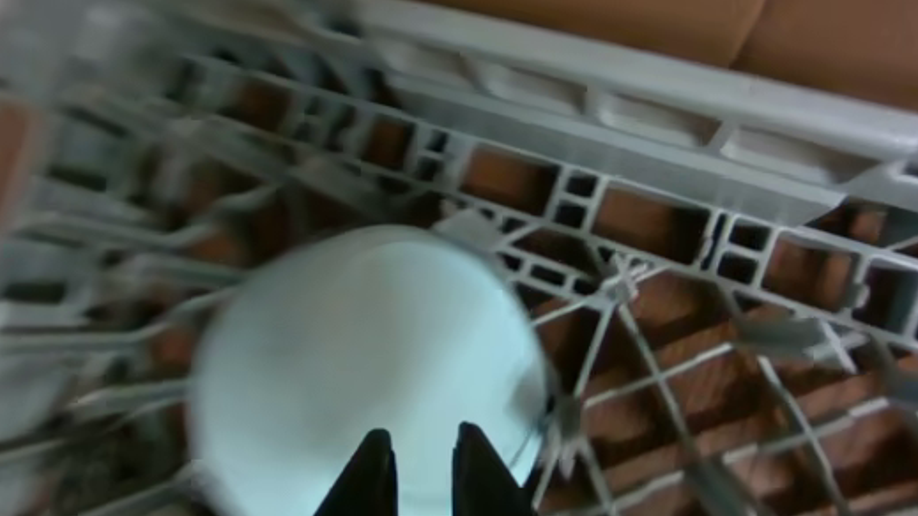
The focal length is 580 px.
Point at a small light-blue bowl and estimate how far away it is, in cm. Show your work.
Location: (367, 349)
Opposite edges: (190, 383), (547, 402)
Size in pixels = √((547 − 190)² + (402 − 383)²) = 358 px
Real size ≈ 12.3 cm
Distance = focal length × real size / size in pixels = 580 × 12.3 / 358 = 19.9 cm
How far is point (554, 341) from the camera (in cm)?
24.7
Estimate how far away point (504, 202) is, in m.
0.259
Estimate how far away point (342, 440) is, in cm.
17.6
